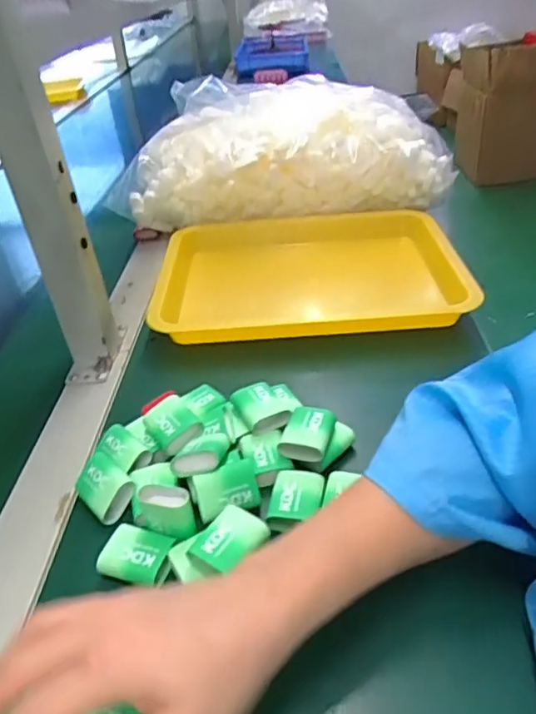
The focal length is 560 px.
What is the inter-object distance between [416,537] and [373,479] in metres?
0.039

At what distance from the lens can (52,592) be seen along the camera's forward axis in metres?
0.357

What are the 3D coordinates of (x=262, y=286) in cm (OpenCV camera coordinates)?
(-0.7, -9.5, 76.5)

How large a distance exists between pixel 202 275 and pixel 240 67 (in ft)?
4.097

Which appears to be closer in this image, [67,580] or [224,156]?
[67,580]

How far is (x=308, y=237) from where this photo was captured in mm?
738

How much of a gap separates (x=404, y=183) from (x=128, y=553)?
0.585 m

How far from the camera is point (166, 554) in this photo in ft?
1.168

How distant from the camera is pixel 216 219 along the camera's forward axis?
0.780 metres

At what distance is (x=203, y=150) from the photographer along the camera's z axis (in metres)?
0.720

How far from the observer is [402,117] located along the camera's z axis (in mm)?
738

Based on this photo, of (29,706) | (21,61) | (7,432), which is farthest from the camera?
(7,432)

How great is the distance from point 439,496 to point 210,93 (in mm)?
900

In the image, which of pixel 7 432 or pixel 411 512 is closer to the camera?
pixel 411 512

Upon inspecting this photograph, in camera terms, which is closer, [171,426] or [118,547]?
[118,547]

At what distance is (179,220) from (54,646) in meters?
0.620

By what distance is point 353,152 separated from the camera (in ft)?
2.323

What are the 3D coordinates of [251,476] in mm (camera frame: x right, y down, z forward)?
(-11, 84, 398)

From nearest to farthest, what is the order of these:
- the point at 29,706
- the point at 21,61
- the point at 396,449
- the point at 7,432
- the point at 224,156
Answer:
1. the point at 29,706
2. the point at 396,449
3. the point at 21,61
4. the point at 7,432
5. the point at 224,156

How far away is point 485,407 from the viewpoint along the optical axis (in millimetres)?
339

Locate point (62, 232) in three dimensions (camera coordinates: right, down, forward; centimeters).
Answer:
(-17.5, -10.6, 48.2)

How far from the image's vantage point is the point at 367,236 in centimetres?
74.0

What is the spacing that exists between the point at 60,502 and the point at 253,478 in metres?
0.144
